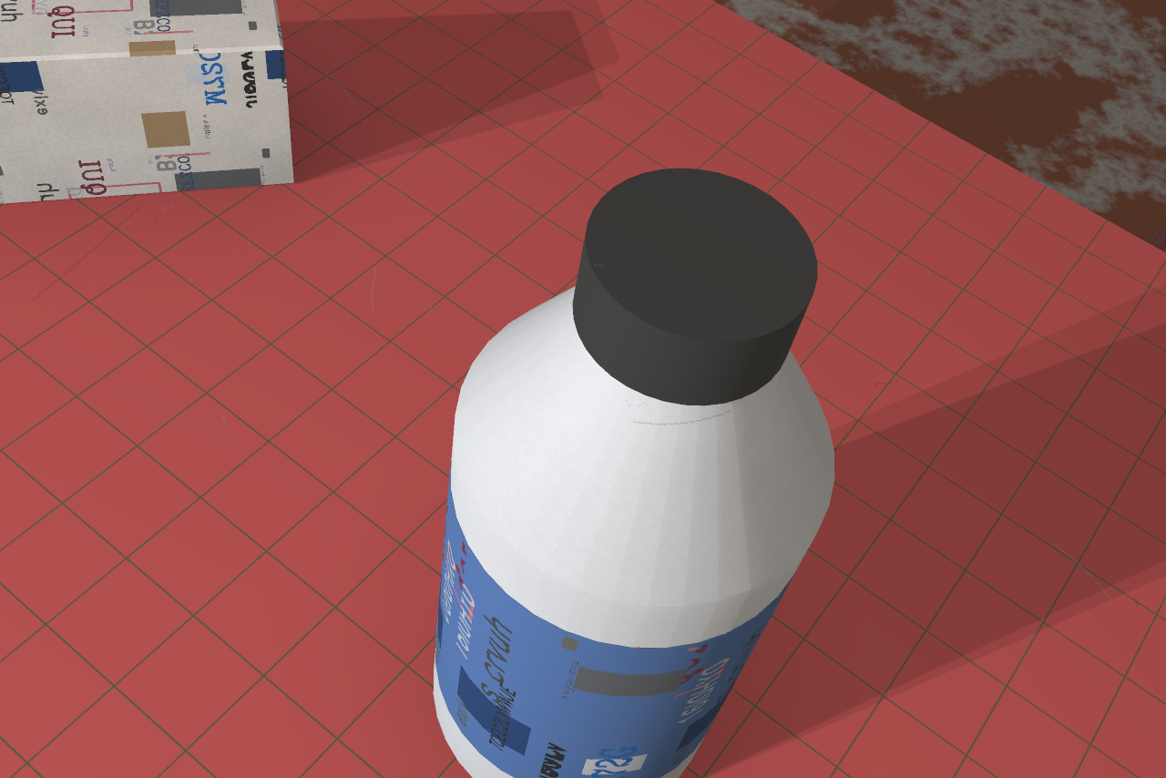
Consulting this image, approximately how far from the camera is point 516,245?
336 mm

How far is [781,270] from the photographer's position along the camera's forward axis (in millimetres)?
156

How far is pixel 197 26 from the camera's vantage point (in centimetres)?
30.3

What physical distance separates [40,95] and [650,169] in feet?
0.538

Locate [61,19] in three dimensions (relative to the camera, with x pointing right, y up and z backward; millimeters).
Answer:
(-126, 89, -298)

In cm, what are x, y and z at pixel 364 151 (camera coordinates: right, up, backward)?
(-6.2, 6.7, -35.0)

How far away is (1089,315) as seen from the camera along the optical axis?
34.9cm

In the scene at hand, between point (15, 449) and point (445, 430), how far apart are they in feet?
0.318

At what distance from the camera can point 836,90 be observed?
0.396 metres

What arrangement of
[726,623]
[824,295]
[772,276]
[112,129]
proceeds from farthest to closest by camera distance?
[824,295] → [112,129] → [726,623] → [772,276]

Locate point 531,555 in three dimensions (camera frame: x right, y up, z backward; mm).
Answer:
(-7, -23, -172)

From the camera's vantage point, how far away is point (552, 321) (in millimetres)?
174

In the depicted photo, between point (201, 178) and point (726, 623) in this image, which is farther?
point (201, 178)

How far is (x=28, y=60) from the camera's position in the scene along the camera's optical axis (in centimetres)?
28.8

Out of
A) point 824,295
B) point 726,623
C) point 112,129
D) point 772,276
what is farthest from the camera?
point 824,295

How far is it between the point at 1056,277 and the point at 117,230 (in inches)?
10.25

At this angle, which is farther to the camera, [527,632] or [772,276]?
[527,632]

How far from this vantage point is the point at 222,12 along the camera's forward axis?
0.307m

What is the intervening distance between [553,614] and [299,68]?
242 millimetres

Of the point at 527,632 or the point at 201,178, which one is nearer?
the point at 527,632

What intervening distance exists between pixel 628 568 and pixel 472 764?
0.303ft

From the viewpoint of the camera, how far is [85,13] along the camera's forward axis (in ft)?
0.985

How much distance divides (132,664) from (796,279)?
16.8cm
